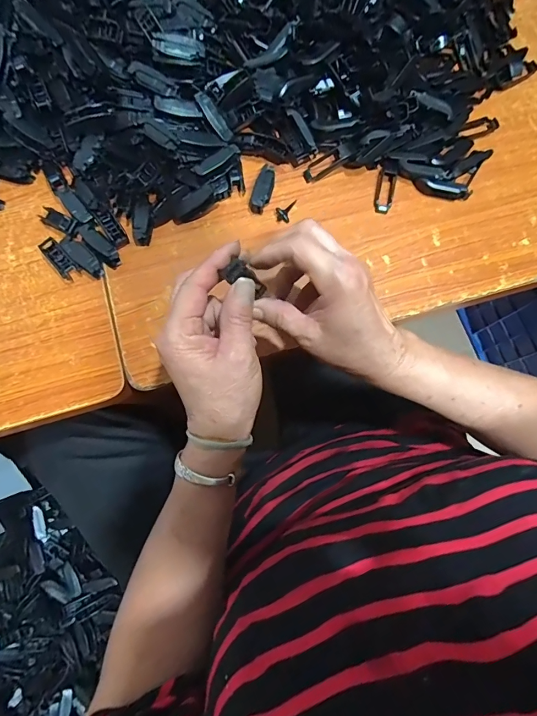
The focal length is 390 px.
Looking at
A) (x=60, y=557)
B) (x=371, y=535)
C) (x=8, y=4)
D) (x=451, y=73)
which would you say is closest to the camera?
(x=371, y=535)

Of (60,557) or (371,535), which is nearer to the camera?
(371,535)

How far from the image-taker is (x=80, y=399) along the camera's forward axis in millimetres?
367

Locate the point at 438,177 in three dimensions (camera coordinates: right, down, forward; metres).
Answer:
(0.173, -0.183, 0.394)

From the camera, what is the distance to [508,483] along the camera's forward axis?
0.234 meters

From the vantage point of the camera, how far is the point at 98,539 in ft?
1.508

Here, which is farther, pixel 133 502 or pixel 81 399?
pixel 133 502

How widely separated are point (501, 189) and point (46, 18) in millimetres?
487

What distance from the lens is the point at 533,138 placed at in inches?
16.89

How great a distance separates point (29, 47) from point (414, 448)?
0.529m

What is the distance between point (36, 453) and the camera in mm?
474

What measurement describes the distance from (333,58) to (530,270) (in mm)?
288

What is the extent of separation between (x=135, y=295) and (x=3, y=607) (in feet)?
1.851

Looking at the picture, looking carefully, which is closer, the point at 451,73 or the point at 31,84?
the point at 31,84

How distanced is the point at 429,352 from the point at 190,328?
183 millimetres

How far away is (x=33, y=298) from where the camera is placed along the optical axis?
1.267 ft

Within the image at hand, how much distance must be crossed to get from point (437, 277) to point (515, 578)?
0.281 meters

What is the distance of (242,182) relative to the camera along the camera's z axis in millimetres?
409

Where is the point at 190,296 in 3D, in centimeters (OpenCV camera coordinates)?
(-5.4, -4.3, 26.7)

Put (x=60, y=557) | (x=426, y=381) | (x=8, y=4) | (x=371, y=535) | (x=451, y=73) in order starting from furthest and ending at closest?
1. (x=60, y=557)
2. (x=451, y=73)
3. (x=8, y=4)
4. (x=426, y=381)
5. (x=371, y=535)

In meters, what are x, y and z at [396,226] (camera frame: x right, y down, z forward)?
(0.133, -0.137, 0.403)

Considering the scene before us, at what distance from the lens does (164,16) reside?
1.277ft

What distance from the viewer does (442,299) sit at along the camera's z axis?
0.385 meters
